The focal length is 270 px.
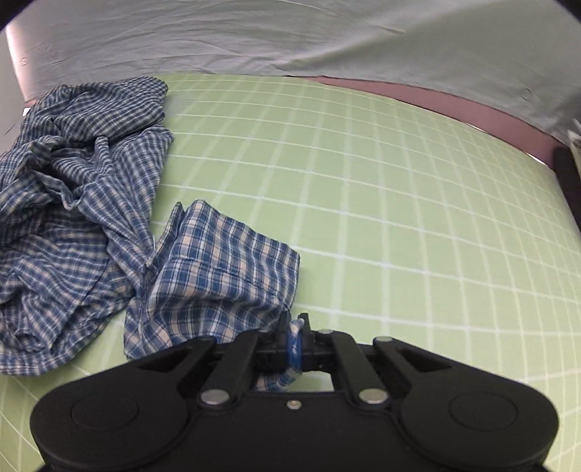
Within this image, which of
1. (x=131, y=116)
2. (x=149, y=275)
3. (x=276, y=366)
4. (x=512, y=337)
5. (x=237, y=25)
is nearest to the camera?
(x=276, y=366)

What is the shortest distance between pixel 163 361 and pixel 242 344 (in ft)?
0.088

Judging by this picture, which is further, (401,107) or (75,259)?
(401,107)

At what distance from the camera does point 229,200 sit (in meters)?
0.237

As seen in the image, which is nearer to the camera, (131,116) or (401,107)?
(131,116)

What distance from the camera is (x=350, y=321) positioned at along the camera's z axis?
0.184 meters

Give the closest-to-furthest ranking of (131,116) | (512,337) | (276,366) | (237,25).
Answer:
(276,366) → (512,337) → (131,116) → (237,25)

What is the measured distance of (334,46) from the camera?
0.361m

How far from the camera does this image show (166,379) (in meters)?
0.058

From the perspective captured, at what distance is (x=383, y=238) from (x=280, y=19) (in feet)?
1.346

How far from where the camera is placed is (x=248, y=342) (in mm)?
87

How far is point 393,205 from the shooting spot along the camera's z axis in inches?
9.92

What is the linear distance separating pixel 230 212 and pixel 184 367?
0.584 feet

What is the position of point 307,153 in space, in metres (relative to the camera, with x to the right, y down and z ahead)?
(0.012, -0.109, 0.287)

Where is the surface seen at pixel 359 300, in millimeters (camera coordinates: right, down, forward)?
(46, 36, 193)

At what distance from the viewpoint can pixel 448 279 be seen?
211mm

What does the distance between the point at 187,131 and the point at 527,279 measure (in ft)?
1.450

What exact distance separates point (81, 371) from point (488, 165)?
552 millimetres

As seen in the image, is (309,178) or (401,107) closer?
(309,178)

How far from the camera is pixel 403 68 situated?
375 mm

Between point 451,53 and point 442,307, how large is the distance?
455 millimetres

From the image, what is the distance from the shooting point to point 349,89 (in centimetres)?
40.9

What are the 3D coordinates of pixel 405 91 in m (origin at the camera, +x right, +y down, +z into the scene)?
(0.197, -0.292, 0.404)
